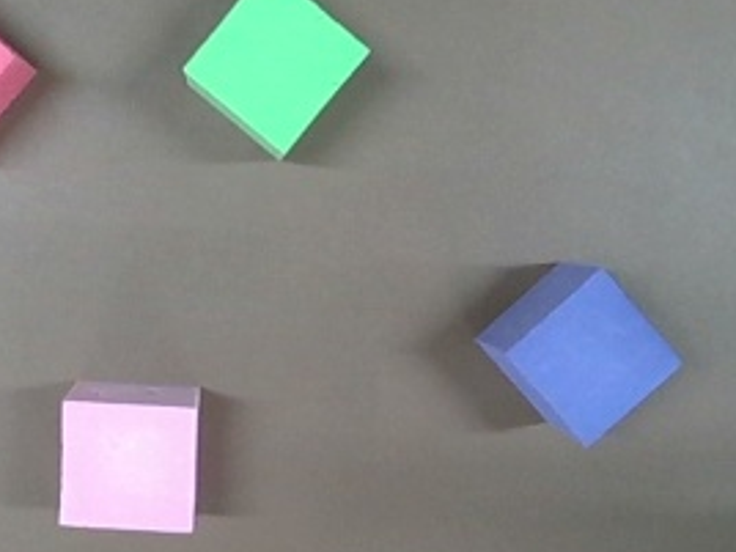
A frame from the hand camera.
[request] Tell me the distance from the camera to the spot at pixel (138, 547). Tell me briefly.
[reply] It's roughly 54.4 cm from the lens.
[request] Tell me the distance from the camera to the green block at (278, 59). Tell me briefly.
[reply] It's roughly 47.7 cm from the lens.
[request] Tell me the distance from the camera to the spot at pixel (78, 135). Tell me briefly.
[reply] It's roughly 52.7 cm from the lens.
[request] Tell me the distance from the camera to the spot at pixel (339, 160). Tell me briefly.
[reply] It's roughly 54.5 cm from the lens.
[request] Tell me the distance from the camera to the spot at pixel (720, 465). Tell me briefly.
[reply] It's roughly 58.2 cm from the lens.
